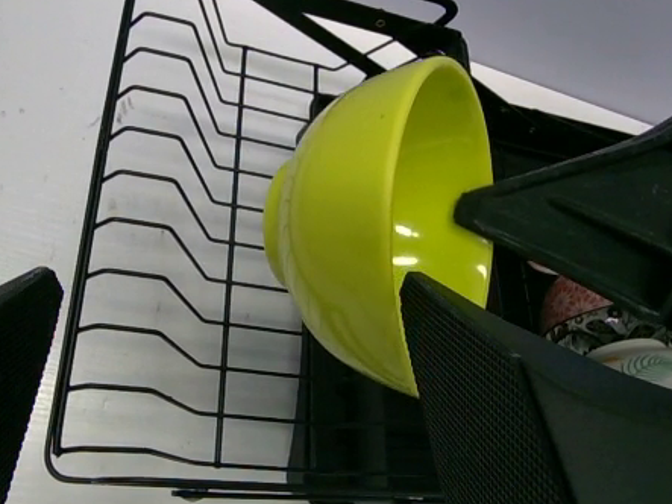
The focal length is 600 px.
In this image, is the green bowl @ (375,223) less than 0.06 m from the tips of the fingers?
A. No B. Yes
-> B
